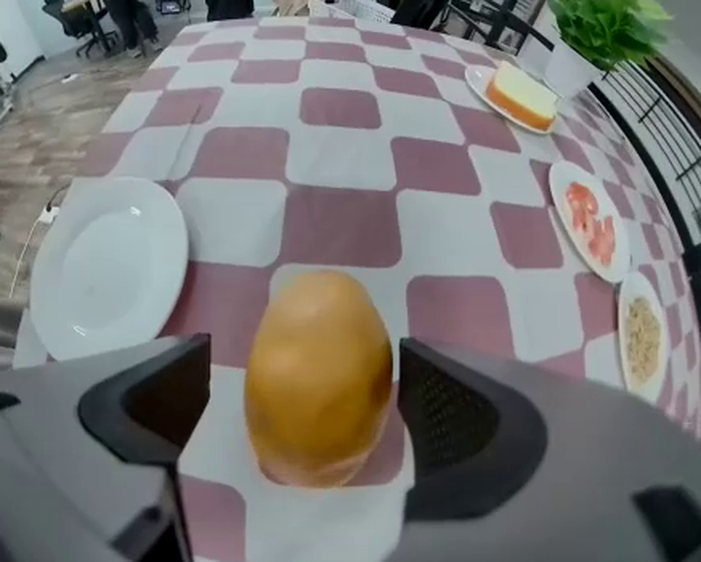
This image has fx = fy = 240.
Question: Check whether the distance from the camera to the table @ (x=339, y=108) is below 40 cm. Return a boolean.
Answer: true

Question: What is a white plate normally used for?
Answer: It is normally used for serving or holding food.

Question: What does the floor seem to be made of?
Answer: Wood or wood-look planks

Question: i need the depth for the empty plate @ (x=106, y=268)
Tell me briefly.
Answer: It's 13 cm away.

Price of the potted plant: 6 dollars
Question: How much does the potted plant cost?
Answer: 6 dollars

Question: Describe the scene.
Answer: A gripper holds a rounded, golden-brown item above a table with a pink and white checkered covering. An empty white plate sits on the left, and plates with different foods line the right side near a green plant. A wood-look floor and part of a room are visible in the background.

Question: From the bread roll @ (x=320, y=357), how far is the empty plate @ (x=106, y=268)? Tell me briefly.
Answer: About 18 cm apart.

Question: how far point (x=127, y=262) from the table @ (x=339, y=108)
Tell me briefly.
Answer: Around 24 cm, point to point.

